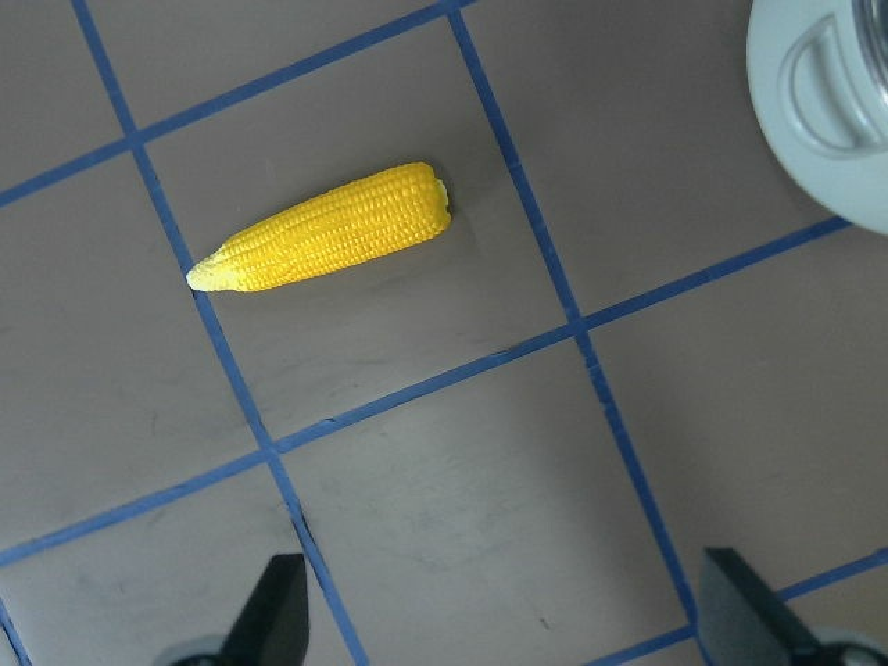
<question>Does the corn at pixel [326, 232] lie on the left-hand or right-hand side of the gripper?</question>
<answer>left</answer>
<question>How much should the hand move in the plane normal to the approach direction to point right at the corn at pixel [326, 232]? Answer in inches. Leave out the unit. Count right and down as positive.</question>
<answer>[-3.5, -3.8]</answer>
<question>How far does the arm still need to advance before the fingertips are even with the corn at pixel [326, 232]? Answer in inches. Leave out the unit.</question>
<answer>10.2</answer>
